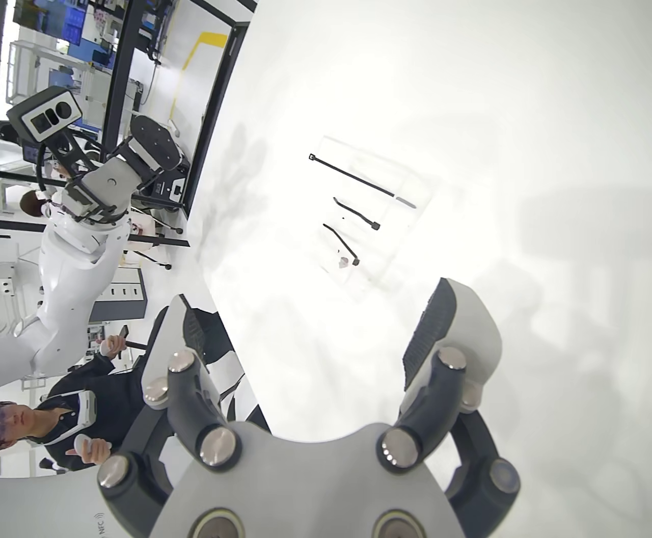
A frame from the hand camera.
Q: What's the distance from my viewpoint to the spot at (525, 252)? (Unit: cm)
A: About 13.6 centimeters from the camera.
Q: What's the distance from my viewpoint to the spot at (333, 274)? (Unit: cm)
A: About 24.8 centimeters from the camera.
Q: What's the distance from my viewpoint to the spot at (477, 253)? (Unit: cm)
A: About 15.6 centimeters from the camera.
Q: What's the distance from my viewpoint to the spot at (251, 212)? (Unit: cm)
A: About 36.3 centimeters from the camera.
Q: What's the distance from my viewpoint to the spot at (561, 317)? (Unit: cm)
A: About 12.4 centimeters from the camera.
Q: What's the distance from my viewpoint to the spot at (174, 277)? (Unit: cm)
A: About 226.2 centimeters from the camera.
